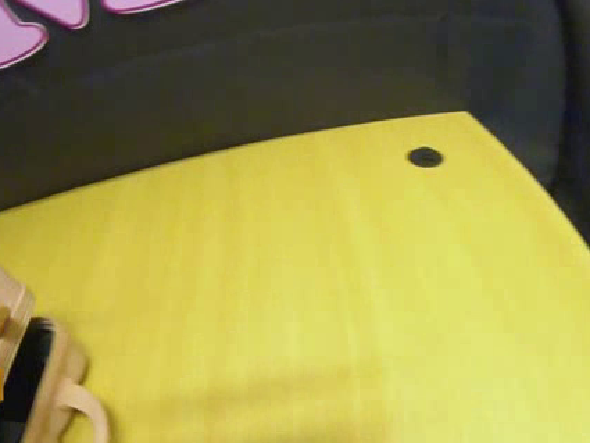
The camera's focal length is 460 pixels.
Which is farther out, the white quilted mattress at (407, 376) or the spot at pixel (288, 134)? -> no white quilted mattress visible
